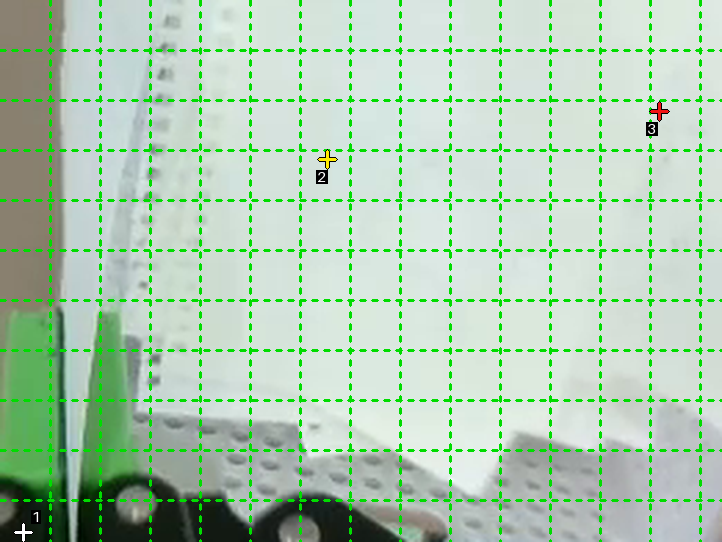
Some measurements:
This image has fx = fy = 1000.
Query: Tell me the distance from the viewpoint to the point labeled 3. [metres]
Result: Approx. 0.279 meters
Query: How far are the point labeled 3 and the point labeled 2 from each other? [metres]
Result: Approx. 0.098 meters
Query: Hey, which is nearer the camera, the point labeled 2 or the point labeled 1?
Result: The point labeled 1
